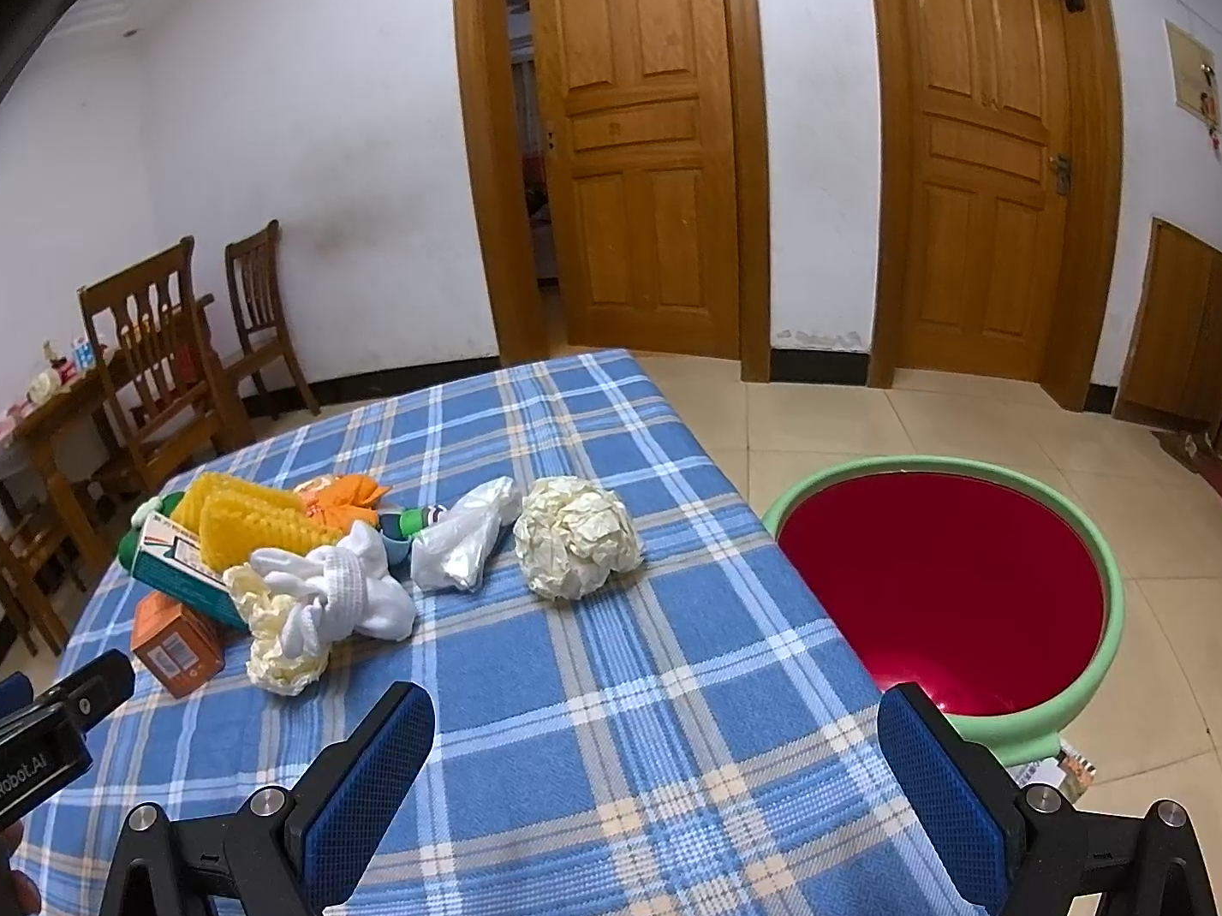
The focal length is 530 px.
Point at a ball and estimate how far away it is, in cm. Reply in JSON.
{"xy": [576, 537], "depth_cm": 21.9}
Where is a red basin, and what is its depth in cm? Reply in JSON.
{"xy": [943, 586], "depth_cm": 41.0}
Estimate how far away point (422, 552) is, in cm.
23.3
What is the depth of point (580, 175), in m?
1.682
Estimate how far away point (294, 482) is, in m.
0.364
